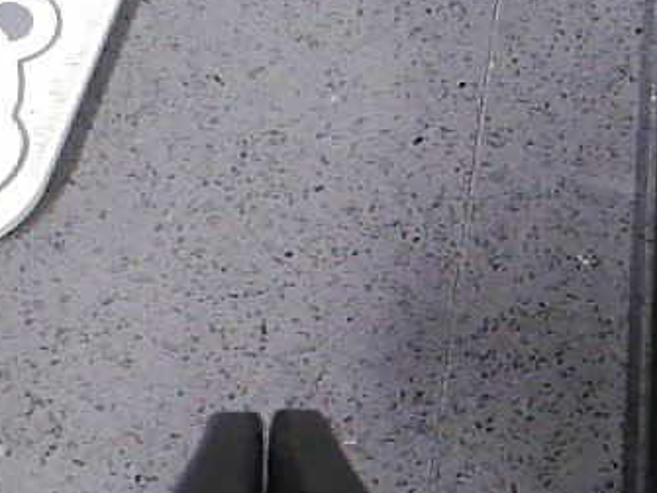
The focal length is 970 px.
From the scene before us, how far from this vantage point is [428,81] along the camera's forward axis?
342 millimetres

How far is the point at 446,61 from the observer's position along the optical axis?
0.35m

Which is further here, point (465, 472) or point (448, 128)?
point (448, 128)

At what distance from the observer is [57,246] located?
0.29 m

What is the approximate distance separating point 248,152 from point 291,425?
0.21 m

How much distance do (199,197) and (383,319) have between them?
7.0 cm

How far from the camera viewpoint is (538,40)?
0.36 m

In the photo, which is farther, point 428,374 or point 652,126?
point 652,126

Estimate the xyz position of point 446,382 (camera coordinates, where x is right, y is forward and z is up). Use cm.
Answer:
(3.5, 29.0, -4.0)

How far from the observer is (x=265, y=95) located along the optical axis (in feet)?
1.08

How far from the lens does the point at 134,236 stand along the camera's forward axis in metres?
0.30

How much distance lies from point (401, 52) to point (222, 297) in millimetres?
115

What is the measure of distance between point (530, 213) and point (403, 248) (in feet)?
0.15

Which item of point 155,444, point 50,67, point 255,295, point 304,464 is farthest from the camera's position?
point 50,67

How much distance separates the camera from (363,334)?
0.29 m

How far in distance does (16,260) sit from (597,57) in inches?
8.44

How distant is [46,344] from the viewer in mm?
279

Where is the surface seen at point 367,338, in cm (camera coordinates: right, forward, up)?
(1.2, 29.4, -2.8)

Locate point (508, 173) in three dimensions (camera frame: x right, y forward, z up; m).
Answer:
(0.060, 0.328, 0.024)

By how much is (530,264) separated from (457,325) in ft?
0.11

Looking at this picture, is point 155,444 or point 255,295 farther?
point 255,295

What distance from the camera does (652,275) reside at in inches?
12.47

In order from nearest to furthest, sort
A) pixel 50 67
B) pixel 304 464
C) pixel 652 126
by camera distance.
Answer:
1. pixel 304 464
2. pixel 50 67
3. pixel 652 126
